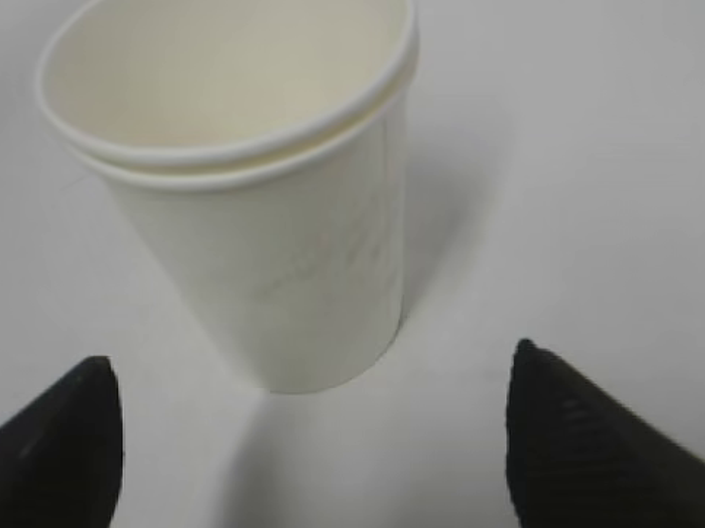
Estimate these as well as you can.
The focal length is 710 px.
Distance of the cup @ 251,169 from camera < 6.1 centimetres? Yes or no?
No.
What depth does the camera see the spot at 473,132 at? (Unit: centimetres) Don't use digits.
Twenty-four centimetres.
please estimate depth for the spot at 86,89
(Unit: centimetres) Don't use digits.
Fourteen centimetres.
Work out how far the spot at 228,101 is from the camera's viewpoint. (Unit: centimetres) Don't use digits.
Eighteen centimetres.
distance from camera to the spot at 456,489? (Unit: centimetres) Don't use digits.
Sixteen centimetres.
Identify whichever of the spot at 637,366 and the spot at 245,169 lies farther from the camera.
The spot at 637,366.
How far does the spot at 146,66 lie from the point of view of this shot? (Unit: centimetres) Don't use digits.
Sixteen centimetres.
